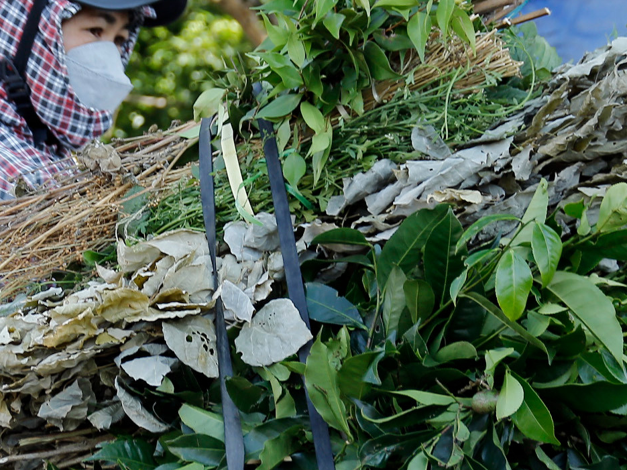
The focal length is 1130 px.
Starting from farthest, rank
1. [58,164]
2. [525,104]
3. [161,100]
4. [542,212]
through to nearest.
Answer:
[161,100]
[58,164]
[525,104]
[542,212]

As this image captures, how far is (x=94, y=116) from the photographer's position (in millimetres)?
2377

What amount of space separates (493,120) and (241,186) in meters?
0.37

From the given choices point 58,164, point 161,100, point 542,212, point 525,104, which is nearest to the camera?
point 542,212

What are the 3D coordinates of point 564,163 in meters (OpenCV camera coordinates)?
(0.34, -0.10, 1.56)

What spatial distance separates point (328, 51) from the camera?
1.64 meters

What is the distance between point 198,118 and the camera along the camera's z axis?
181 centimetres

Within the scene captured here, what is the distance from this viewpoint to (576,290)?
4.38ft

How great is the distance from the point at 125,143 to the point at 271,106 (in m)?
0.36

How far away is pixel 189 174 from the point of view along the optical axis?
1.74 m

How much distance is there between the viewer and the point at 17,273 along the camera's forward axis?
1.74m

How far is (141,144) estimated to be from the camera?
187cm

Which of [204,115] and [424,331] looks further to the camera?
[204,115]

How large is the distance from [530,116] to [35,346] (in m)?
0.76

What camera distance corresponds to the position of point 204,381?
62.6 inches

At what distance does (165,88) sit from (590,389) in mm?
8405

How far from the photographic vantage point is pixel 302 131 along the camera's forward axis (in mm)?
1679

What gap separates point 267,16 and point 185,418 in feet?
2.05

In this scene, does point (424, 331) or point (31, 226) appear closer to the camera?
point (424, 331)

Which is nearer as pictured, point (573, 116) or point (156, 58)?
point (573, 116)

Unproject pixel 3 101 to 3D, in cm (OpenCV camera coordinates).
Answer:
(-63, -27, 226)

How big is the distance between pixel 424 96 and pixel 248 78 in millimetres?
269

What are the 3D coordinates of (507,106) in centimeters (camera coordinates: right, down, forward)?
(28, -19, 169)
